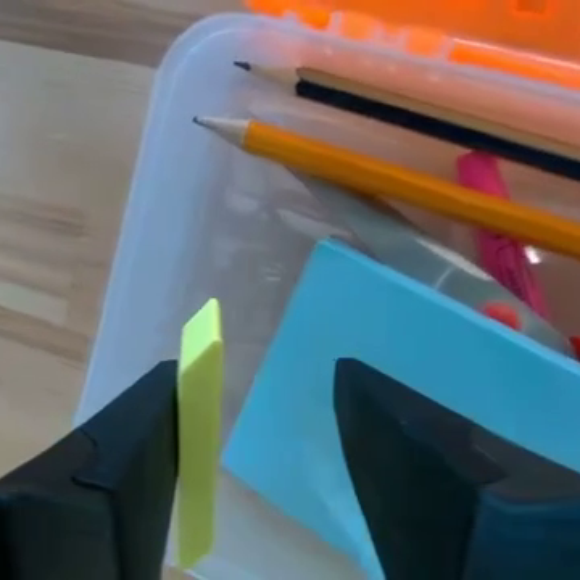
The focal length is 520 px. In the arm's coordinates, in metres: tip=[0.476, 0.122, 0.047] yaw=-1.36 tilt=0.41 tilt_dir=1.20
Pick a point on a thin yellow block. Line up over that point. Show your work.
Thin yellow block: pixel (198, 427)
Going straight down, the gripper lands at: (291, 350)
Gap right in the image ~ -0.007 m
Gap up in the image ~ -0.005 m
Image right, in the arm's axes = (cos(yaw), sin(yaw)) = (cos(-1.36), sin(-1.36)) = (0.209, -0.978)
Image up, in the arm's axes = (-sin(yaw), cos(yaw)) = (0.978, 0.209)
Move = gap right * image right + gap up * image up = -0.007 * (0.209, -0.978) + (-0.005) * (0.978, 0.209) = (-0.006, 0.006) m
Target = tip + move = (0.476, 0.122) + (-0.006, 0.006) = (0.470, 0.128) m
Length of the move = sqrt((-0.006)**2 + 0.006**2) = 0.008 m
Lined up before the move (within 0.02 m)? 0.008 < 0.02, so yes
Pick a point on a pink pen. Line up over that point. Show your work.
Pink pen: pixel (506, 263)
Going straight down, the gripper lands at: (291, 350)
Gap right in the image ~ 0.050 m
Gap up in the image ~ 0.023 m
Image right, in the arm's axes = (cos(yaw), sin(yaw)) = (cos(-1.36), sin(-1.36)) = (0.209, -0.978)
Image up, in the arm's axes = (-sin(yaw), cos(yaw)) = (0.978, 0.209)
Move = gap right * image right + gap up * image up = 0.050 * (0.209, -0.978) + 0.023 * (0.978, 0.209) = (0.033, -0.044) m
Target = tip + move = (0.476, 0.122) + (0.033, -0.044) = (0.509, 0.078) m
Length of the move = sqrt(0.033**2 + (-0.044)**2) = 0.055 m
Lined up before the move (within 0.02 m)? 0.055 >= 0.02, so no
